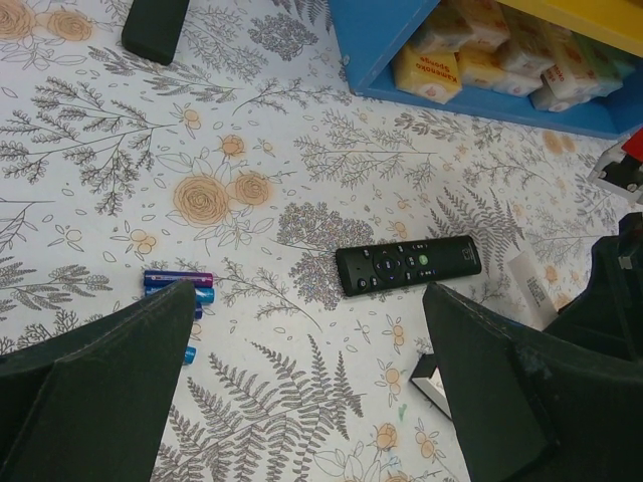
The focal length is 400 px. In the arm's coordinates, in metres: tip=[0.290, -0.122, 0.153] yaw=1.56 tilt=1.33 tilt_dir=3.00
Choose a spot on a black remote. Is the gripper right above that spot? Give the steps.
Black remote: pixel (398, 265)
Going straight down, the gripper lands at: (218, 345)
Error right in the image ≈ 0.138 m
Error up in the image ≈ 0.074 m
Image right, in the arm's axes = (cos(yaw), sin(yaw)) = (cos(1.56), sin(1.56)) = (0.011, 1.000)
Image up, in the arm's axes = (-sin(yaw), cos(yaw)) = (-1.000, 0.011)
Move = error right · image right + error up · image up = 0.138 · (0.011, 1.000) + 0.074 · (-1.000, 0.011) = (-0.072, 0.139) m
New position = tip + move = (0.290, -0.122) + (-0.072, 0.139) = (0.218, 0.017) m
Length of the move = √((-0.072)² + 0.139²) = 0.157 m
Lined up (within 0.02 m)? 0.157 ≥ 0.02, so no
